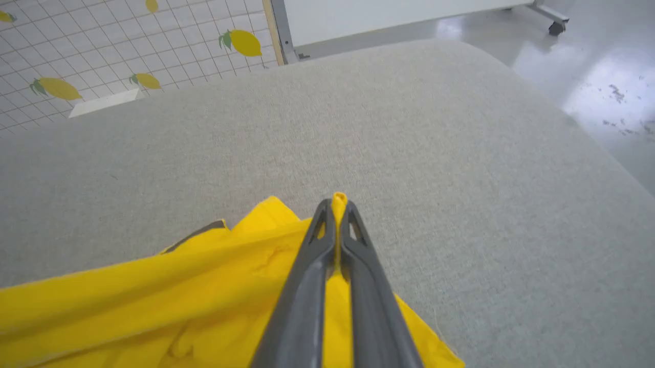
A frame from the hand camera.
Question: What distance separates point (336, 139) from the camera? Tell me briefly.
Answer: Point (336, 139) has a depth from the camera of 0.277 m.

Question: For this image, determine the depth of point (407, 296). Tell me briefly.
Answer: In camera coordinates, point (407, 296) has a depth of 0.186 m.

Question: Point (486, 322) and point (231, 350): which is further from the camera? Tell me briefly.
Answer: Out of point (486, 322) and point (231, 350), the one further from the camera is point (486, 322).

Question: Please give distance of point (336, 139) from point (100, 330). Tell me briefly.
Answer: Going straight from point (336, 139) to point (100, 330) covers 0.240 m.

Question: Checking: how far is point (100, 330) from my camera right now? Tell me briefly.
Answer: The depth of point (100, 330) is 0.140 m.

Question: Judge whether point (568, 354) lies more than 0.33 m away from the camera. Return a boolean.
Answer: false

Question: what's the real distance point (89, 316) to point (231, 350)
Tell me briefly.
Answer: The distance separating point (89, 316) and point (231, 350) is roughly 0.086 m.

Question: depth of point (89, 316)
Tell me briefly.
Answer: Point (89, 316) is at a depth of 0.140 m.

